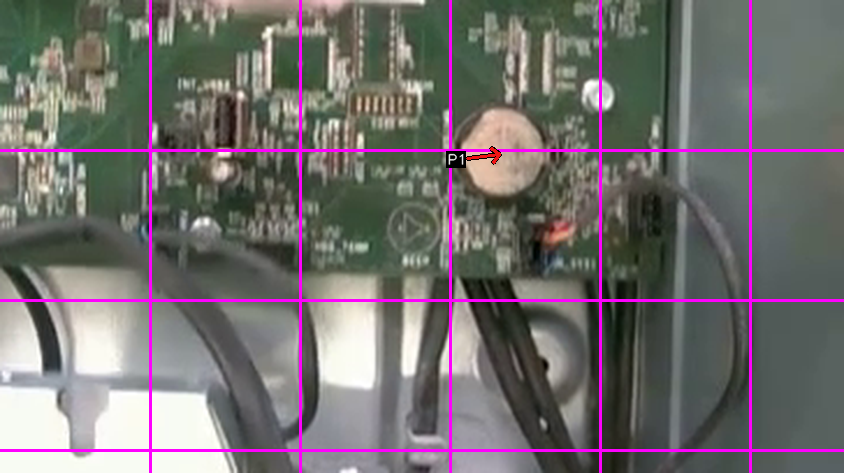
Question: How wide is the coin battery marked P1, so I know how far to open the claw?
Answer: 0.022 metres.

